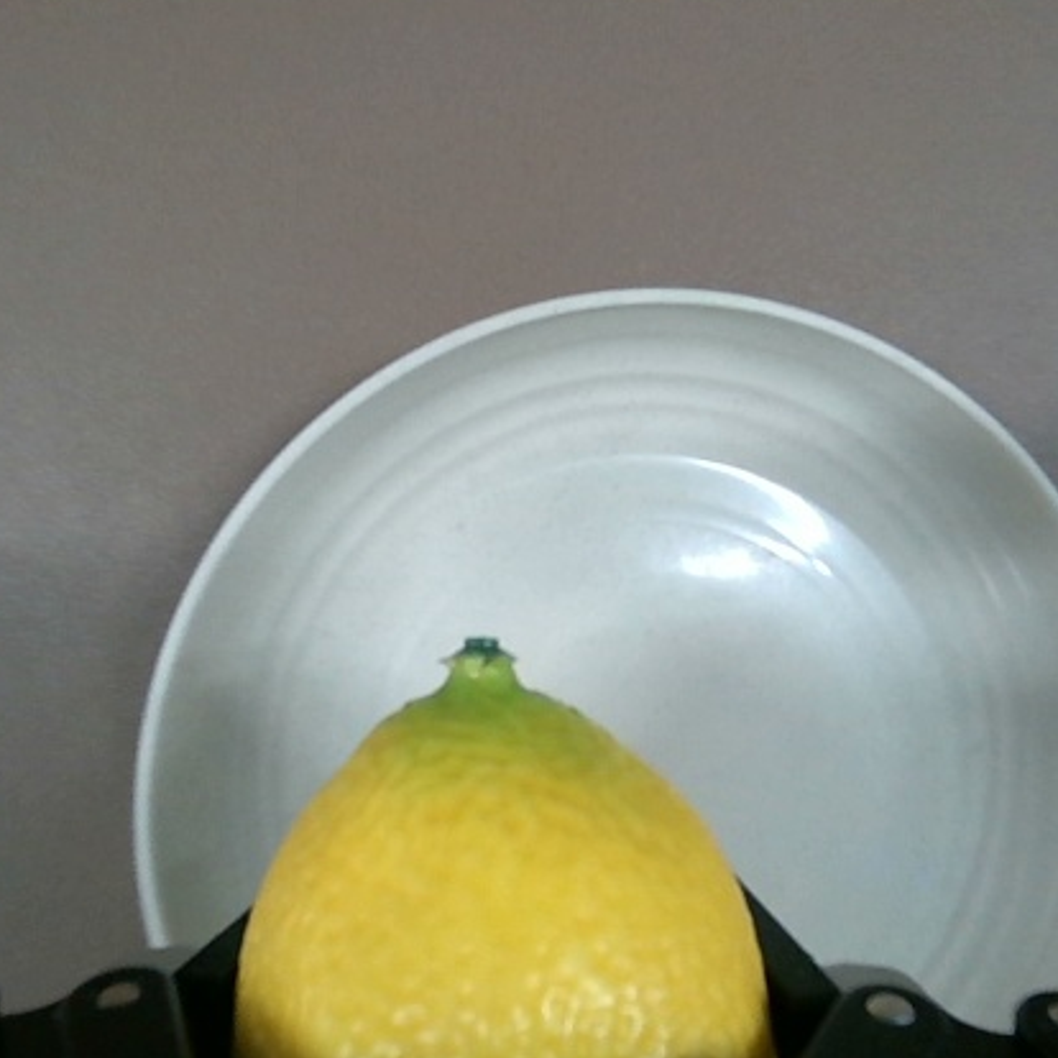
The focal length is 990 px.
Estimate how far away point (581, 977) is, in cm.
9.7
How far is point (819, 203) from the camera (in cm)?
21.5
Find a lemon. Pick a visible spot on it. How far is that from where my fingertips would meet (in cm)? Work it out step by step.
Where the fingertips would meet: pixel (523, 919), depth ≈ 16.4 cm
Lemon: pixel (502, 949), depth ≈ 9.6 cm
Forward = object depth − fingertip depth = 9.6 − 16.4 = -6.8 cm
Right of the fingertips ≈ 0.2 cm
Down from the fingertips ≈ -2.3 cm
Distance = √(forward² + right² + down²) = √((-6.8)² + 0.2² + (-2.3)²) = 7.2 cm
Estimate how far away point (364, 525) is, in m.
0.192
